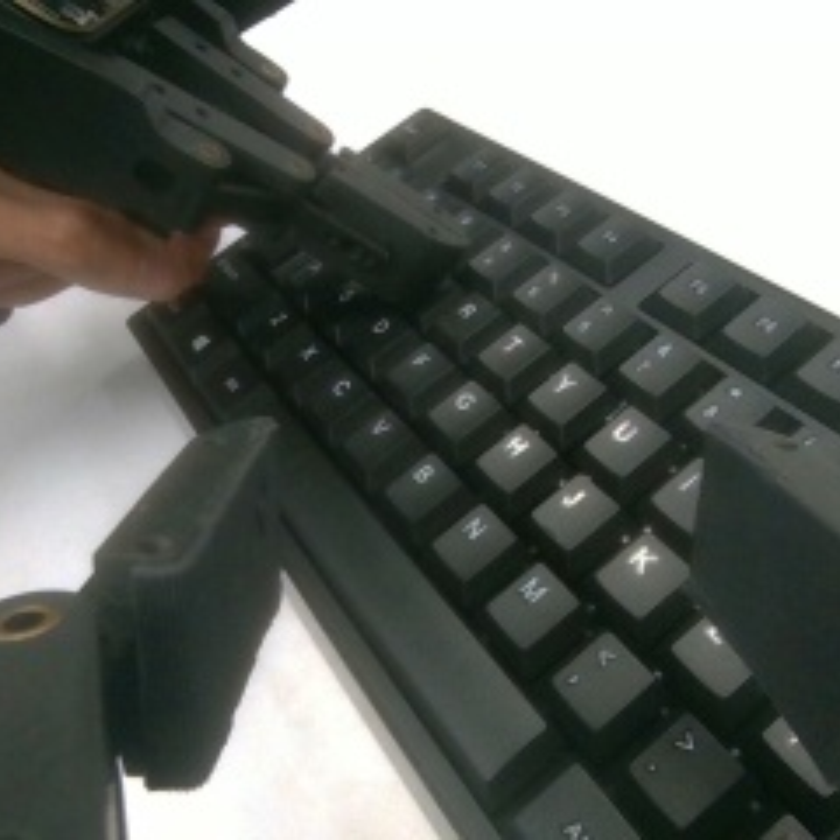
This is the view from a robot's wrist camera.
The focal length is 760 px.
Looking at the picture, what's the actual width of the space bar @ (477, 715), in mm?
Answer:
16 millimetres.
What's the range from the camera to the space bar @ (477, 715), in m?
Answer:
0.136 metres.
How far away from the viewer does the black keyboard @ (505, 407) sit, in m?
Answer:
0.181 metres.
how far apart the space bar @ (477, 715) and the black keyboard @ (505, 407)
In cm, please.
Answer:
7.2 centimetres.
